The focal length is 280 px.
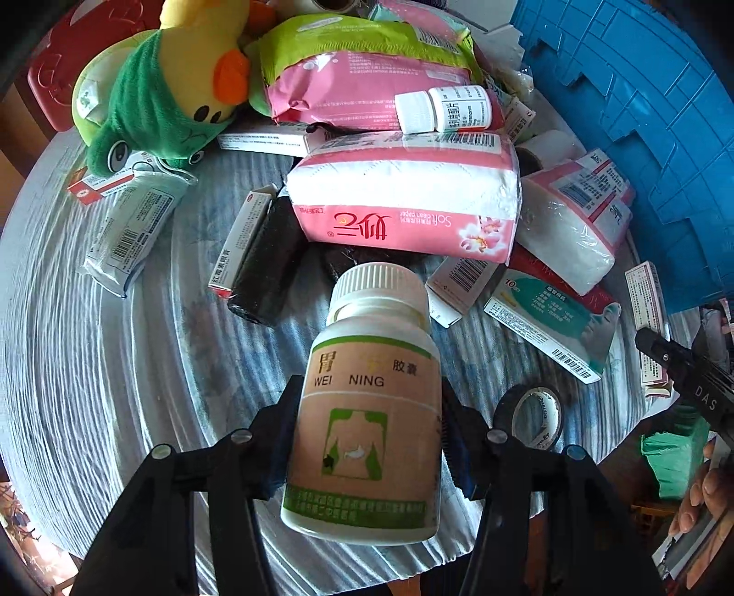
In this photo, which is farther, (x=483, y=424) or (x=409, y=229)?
(x=409, y=229)

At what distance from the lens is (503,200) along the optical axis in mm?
114

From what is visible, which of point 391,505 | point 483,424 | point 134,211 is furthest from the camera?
point 134,211

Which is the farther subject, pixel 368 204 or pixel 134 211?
pixel 134 211

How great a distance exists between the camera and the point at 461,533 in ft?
0.489

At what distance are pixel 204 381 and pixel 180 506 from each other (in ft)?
0.423

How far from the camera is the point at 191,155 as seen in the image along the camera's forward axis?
17.9 cm

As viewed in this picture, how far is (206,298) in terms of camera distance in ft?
0.586

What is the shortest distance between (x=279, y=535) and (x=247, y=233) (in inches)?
8.04

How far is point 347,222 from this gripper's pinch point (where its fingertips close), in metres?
0.092

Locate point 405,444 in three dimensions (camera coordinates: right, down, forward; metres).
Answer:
(0.011, 0.038, 0.073)

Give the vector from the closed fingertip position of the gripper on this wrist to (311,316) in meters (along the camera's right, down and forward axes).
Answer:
(-0.036, -0.031, 0.053)

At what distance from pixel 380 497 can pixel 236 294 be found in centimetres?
13.9

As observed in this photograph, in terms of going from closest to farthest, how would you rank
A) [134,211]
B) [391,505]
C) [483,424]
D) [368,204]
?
1. [391,505]
2. [483,424]
3. [368,204]
4. [134,211]

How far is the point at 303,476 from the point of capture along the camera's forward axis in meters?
0.069

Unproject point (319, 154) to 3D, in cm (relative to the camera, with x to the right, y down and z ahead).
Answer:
(-2.7, -9.1, 14.5)

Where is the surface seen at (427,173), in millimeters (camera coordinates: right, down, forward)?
(29, -65, 121)

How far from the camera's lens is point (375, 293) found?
107mm

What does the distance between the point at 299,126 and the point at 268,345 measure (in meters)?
0.159

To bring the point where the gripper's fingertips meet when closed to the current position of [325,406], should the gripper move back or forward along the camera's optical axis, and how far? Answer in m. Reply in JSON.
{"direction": "back", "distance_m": 0.051}

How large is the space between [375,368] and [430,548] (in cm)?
17.0

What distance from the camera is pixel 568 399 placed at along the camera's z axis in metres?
0.184

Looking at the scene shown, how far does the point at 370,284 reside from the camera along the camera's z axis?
0.110 metres

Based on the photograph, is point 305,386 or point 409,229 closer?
point 305,386

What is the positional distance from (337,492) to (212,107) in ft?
0.786

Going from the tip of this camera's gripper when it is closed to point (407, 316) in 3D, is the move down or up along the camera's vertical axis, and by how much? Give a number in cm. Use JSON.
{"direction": "up", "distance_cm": 3.3}

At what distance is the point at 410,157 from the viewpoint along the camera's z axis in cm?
12.3
